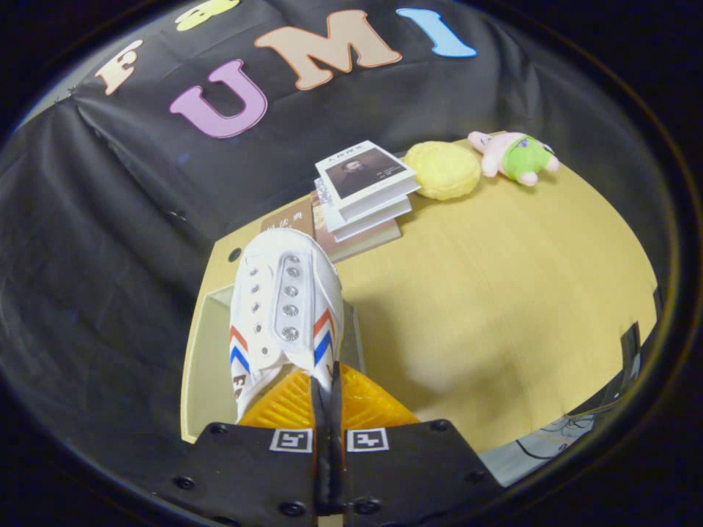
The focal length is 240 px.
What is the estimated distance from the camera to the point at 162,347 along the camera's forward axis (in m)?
0.612

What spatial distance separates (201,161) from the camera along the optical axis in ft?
2.232

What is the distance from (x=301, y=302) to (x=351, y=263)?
0.336 metres

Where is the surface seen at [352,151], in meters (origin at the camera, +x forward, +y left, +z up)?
(0.582, -0.010, 0.347)

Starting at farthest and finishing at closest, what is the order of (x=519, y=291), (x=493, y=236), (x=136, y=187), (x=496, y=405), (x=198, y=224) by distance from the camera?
(x=198, y=224) → (x=136, y=187) → (x=493, y=236) → (x=519, y=291) → (x=496, y=405)

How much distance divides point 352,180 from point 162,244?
0.796 m

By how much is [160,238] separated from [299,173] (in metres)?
0.625

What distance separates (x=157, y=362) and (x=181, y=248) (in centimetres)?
53.8

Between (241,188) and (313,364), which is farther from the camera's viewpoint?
(241,188)

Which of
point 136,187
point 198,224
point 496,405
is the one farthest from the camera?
point 198,224

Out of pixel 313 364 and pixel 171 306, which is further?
pixel 171 306

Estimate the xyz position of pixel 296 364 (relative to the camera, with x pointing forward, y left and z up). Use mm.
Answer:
(124, 31, -67)

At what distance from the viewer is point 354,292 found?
1.438ft

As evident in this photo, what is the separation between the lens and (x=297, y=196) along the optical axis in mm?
887

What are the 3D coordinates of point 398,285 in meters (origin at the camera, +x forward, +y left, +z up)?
(0.415, -0.083, -0.044)

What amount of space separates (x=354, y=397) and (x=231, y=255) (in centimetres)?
68.9

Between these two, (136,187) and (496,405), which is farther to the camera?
(136,187)

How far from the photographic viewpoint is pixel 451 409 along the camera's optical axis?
25.6 cm

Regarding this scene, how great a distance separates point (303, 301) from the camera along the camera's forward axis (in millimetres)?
147

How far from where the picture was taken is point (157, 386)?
50.4 cm

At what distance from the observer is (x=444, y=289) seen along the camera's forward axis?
0.378 m

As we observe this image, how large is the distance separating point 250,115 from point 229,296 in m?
0.698

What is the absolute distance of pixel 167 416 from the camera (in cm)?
45.8
